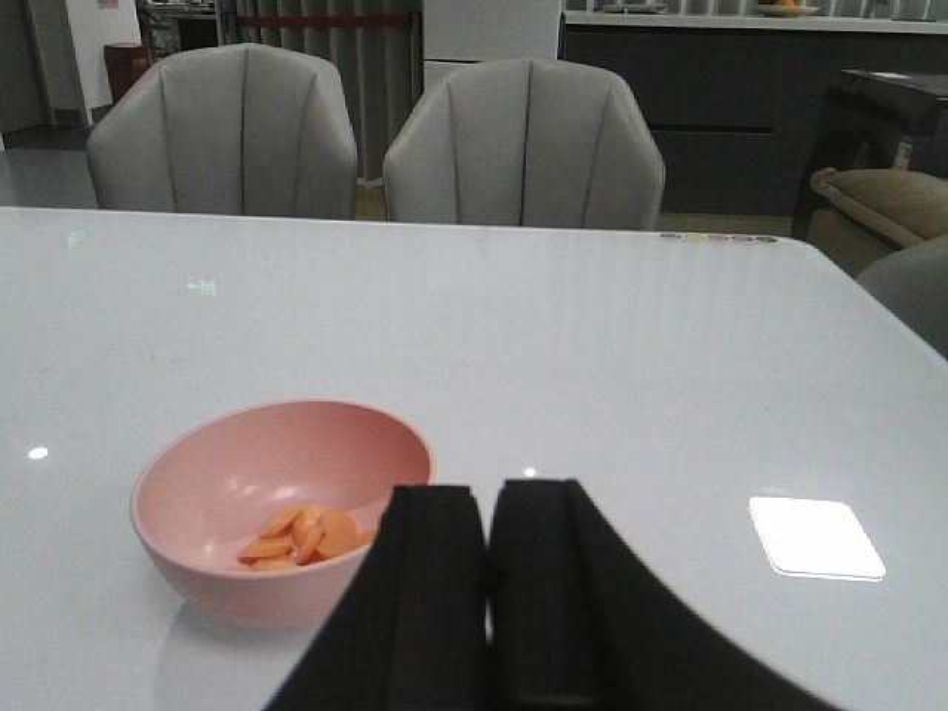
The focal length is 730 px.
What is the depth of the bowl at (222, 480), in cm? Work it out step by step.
Physical span ≈ 12.5 cm
Edge pixels: (190, 602), (343, 402)
Apparent span = √((343 − 190)² + (602 − 402)²) = 252 px
Depth = focal length × physical span ÷ apparent span = 730 × 12.5 ÷ 252 = 36.2 cm
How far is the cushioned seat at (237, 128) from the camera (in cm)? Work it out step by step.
Physical span ≈ 44.1 cm
Edge pixels: (99, 123), (352, 133)
Apparent span = √((352 − 99)² + (133 − 123)²) = 253 px
Depth = focal length × physical span ÷ apparent span = 730 × 44.1 ÷ 253 = 127.2 cm
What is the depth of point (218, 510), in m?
0.38
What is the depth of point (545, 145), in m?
1.28
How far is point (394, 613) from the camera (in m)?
0.09
